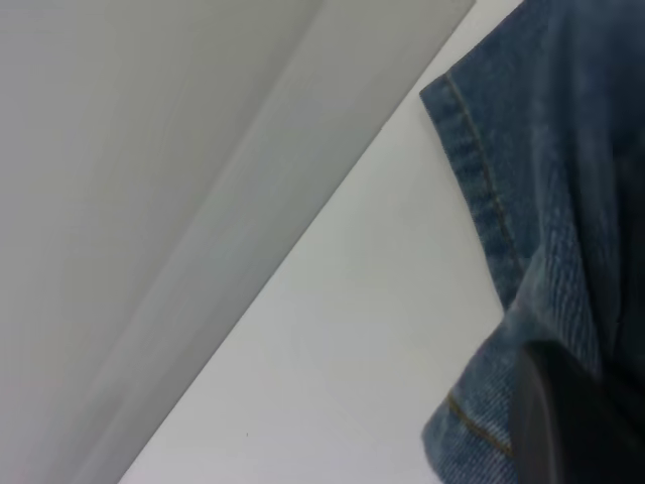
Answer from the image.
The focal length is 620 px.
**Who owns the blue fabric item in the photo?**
Can't tell from the photo.

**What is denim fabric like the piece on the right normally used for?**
It is normally used for making clothes such as jeans and jackets.

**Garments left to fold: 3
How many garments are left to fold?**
3 garments

**How far would I have to move to get from the pants @ (x=483, y=202) to pixel (x=171, y=239) in a straight line?**
They're about 21.3cm apart.

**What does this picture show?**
A close view of blue stitched fabric lying on a white surface, with a pale grey band and a grey area on the left and a blurry dark shape at the lower right.

